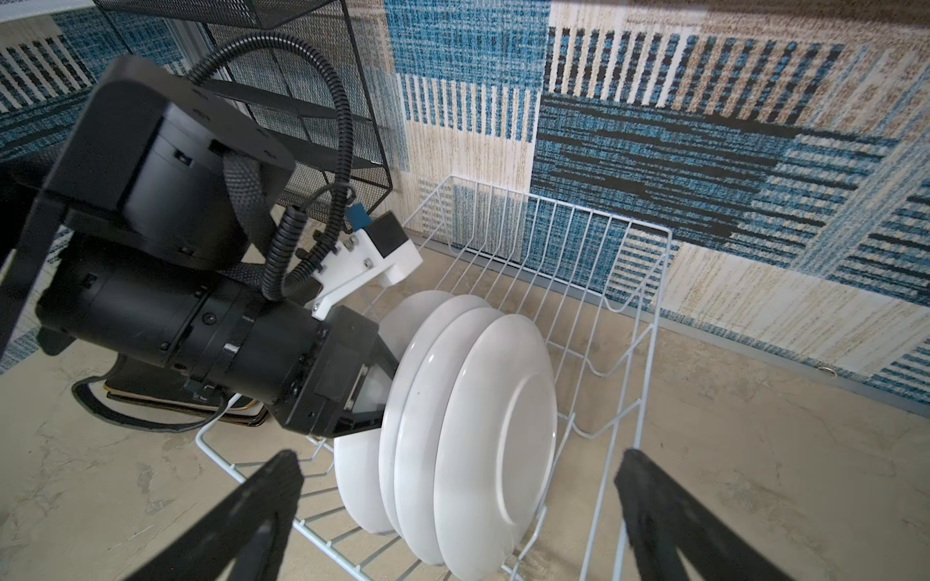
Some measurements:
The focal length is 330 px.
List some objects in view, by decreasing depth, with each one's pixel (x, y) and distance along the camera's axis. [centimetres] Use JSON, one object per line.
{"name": "black metal mesh shelf", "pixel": [279, 89], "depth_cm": 58.9}
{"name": "white wire dish rack", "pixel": [592, 282], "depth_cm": 52.4}
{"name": "white plate", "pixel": [497, 443], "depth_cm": 23.3}

